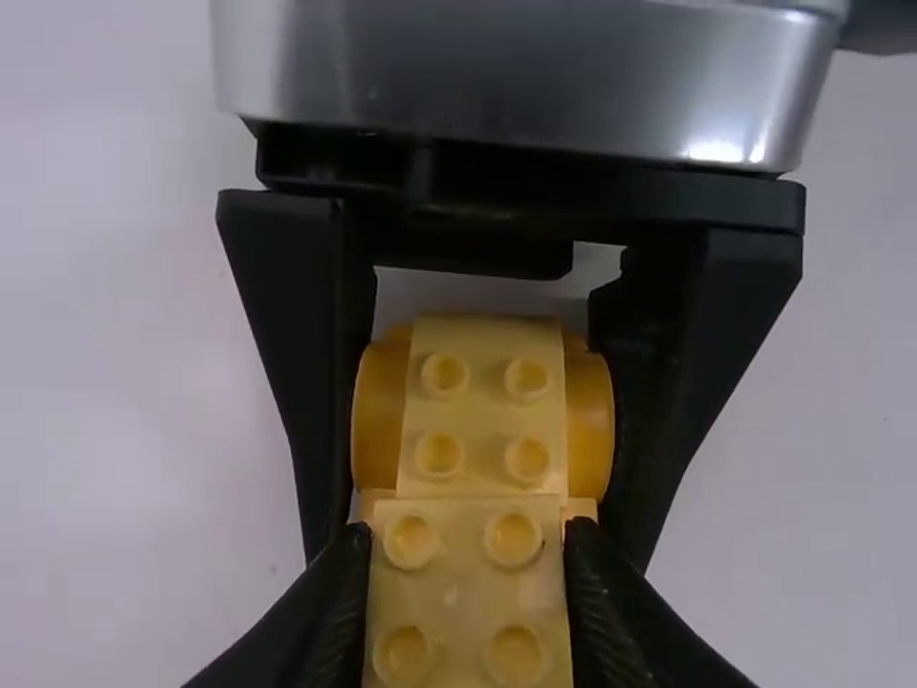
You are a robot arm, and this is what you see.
Determine how far the end effector tips are from the studded yellow block at (472, 591).
Answer: About 8 mm.
